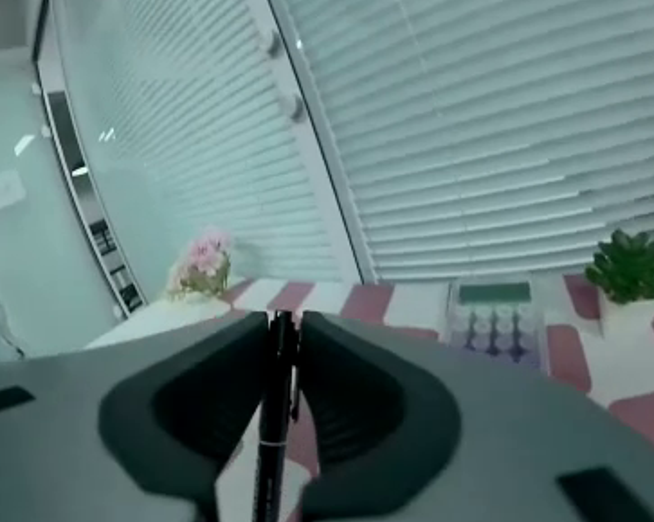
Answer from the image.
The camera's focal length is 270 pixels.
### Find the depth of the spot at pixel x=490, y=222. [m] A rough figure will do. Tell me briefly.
In camera coordinates, the spot at pixel x=490, y=222 has a depth of 0.31 m.

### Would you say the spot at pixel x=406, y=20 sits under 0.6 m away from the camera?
Yes.

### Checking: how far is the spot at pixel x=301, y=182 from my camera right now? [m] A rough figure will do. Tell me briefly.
Seen from the camera, the spot at pixel x=301, y=182 lies at a depth of 0.40 m.

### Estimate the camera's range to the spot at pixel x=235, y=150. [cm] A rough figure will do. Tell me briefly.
From where the picture was taken, the spot at pixel x=235, y=150 is about 43 cm away.

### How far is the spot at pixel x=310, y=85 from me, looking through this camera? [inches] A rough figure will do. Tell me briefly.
The depth of the spot at pixel x=310, y=85 is 12 in.

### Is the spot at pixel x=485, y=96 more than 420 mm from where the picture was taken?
No.

